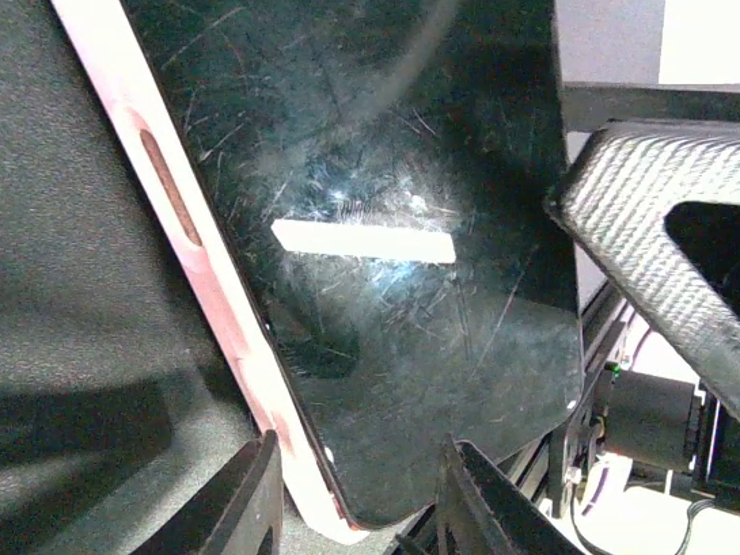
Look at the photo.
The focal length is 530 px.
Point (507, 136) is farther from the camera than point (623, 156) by 2.8 centimeters.
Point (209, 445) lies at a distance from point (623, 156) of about 8.8 centimeters.
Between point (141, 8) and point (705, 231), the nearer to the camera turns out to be point (141, 8).
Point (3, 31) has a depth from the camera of 6.5 centimeters.
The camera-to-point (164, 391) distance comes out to 9.1 centimeters.
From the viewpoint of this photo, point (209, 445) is 10.1 centimeters away.
